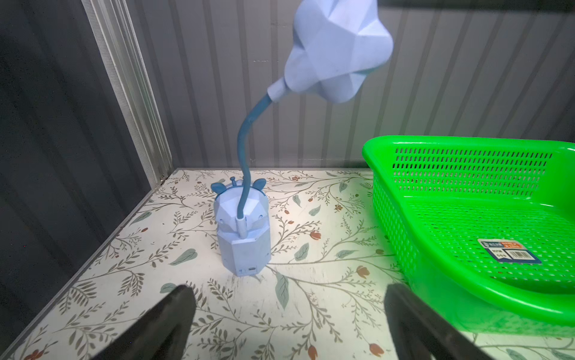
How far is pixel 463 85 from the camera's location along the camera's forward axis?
40.3 centimetres

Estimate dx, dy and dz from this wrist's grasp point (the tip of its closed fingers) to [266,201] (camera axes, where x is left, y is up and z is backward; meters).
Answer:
(0.023, 0.028, -0.122)

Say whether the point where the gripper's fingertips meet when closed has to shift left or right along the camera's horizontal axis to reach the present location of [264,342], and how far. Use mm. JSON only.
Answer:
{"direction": "left", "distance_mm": 21}

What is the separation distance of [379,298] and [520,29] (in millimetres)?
507

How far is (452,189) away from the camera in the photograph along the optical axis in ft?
1.124

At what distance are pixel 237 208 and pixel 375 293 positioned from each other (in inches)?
6.79

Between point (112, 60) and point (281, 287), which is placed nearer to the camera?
point (281, 287)

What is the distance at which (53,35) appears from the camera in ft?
0.849

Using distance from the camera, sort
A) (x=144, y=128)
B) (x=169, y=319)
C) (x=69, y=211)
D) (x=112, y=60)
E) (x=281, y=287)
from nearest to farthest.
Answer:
1. (x=169, y=319)
2. (x=281, y=287)
3. (x=69, y=211)
4. (x=112, y=60)
5. (x=144, y=128)

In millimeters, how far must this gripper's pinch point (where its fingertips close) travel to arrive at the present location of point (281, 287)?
145

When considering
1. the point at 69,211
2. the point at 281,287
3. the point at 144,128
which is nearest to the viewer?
the point at 281,287

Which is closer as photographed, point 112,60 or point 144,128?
point 112,60

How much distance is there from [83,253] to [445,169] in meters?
0.561

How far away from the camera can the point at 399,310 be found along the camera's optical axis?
0.269 ft

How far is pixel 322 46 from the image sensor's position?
0.094 m

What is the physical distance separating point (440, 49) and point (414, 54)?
0.047m

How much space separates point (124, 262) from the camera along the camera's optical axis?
24.9 cm

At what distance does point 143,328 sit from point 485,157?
451 mm

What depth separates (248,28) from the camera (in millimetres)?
348

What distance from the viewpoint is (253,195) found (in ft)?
0.676

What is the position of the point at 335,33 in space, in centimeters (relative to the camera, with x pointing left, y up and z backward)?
(-2.2, 6.1, -9.1)

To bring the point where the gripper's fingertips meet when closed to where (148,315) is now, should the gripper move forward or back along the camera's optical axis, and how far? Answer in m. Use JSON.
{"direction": "back", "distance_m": 0.022}

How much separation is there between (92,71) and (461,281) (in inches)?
19.50

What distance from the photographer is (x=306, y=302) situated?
212 millimetres

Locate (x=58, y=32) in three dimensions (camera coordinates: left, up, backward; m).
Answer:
(0.300, 0.179, -0.263)

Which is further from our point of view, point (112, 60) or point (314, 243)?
point (112, 60)

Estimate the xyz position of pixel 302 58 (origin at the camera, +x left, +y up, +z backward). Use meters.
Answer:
(-0.008, 0.056, -0.100)
